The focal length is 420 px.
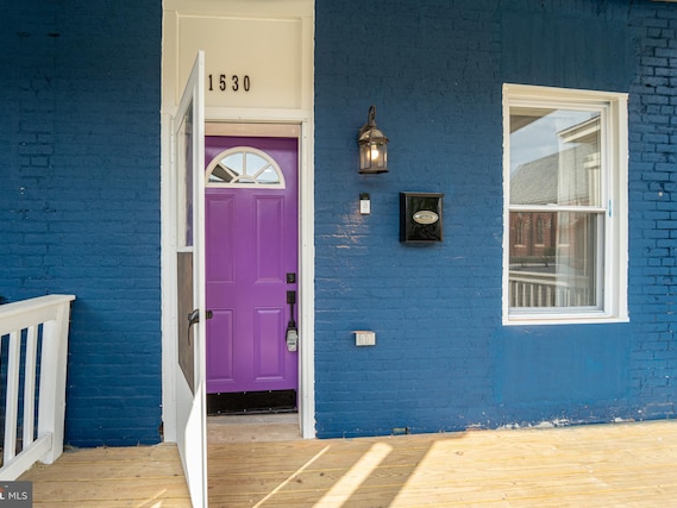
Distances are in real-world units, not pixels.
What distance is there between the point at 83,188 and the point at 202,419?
5.33 ft

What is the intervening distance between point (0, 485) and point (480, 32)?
363cm

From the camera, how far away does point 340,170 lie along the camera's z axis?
105 inches

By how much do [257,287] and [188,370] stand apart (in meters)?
0.99

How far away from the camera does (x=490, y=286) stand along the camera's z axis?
9.13ft

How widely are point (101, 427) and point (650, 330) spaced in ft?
12.0

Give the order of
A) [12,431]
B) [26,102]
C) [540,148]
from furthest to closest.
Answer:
[540,148] > [26,102] > [12,431]

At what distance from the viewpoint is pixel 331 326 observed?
266cm

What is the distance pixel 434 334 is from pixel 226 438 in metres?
1.49

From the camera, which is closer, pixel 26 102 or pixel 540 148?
pixel 26 102

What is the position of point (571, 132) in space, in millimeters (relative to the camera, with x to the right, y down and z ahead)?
(1637, -853, 2980)

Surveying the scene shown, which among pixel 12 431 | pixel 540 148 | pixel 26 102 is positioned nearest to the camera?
pixel 12 431

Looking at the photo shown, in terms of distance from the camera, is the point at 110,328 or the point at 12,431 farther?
the point at 110,328

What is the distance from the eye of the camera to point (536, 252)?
115 inches

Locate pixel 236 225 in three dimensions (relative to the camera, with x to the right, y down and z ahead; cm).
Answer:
(-72, -20, 295)

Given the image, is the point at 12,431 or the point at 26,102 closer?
the point at 12,431

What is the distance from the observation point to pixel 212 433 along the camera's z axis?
2704 millimetres

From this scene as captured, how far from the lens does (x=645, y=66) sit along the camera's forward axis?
9.66ft

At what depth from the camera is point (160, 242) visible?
253cm

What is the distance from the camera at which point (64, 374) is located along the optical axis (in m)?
2.43

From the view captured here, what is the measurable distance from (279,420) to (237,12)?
2693mm

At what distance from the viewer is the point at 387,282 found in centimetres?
270

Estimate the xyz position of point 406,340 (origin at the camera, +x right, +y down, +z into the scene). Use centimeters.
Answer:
(44, 56, 272)
